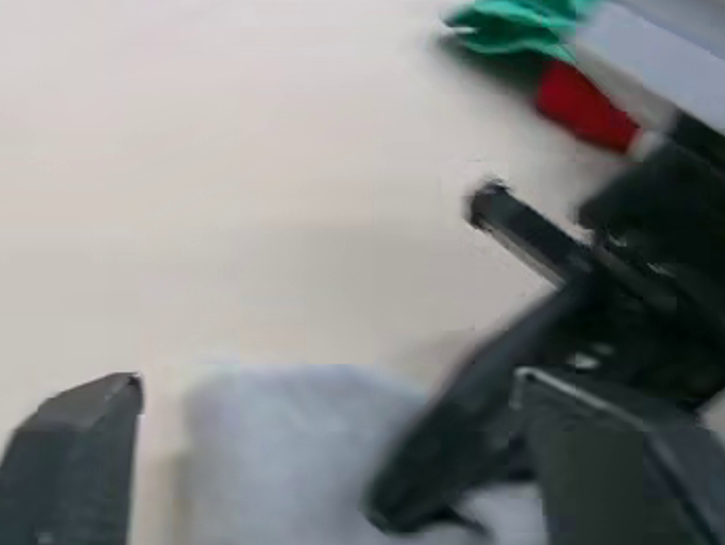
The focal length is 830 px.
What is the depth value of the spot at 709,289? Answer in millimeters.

182 millimeters

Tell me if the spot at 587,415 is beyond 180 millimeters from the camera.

no

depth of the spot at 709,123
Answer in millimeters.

139 millimeters

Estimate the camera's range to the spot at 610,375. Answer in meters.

0.180 meters

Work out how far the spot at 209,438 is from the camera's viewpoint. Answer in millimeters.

179 millimeters

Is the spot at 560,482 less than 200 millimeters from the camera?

yes

